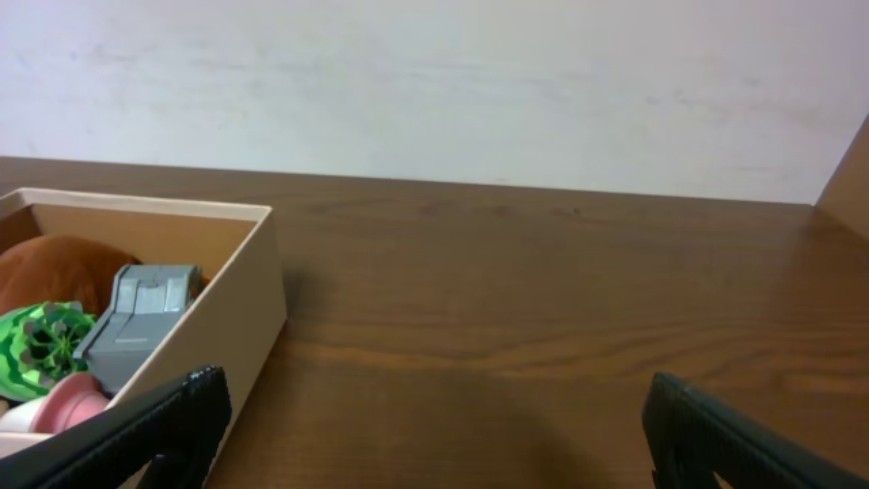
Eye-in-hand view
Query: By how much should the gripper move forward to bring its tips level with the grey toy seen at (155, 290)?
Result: 16 cm.
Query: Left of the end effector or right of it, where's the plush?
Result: Left.
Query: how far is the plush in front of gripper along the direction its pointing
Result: 16 cm.
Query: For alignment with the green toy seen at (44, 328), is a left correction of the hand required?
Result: Yes.
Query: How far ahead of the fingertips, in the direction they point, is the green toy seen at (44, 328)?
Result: 12 cm.
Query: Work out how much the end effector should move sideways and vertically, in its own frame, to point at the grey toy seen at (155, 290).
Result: 17 cm left, then 7 cm down.
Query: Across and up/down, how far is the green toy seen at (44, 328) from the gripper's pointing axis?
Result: 21 cm left, then 7 cm down.
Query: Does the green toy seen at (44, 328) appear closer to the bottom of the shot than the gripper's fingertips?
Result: No.
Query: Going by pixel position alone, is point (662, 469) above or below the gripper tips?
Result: Below.
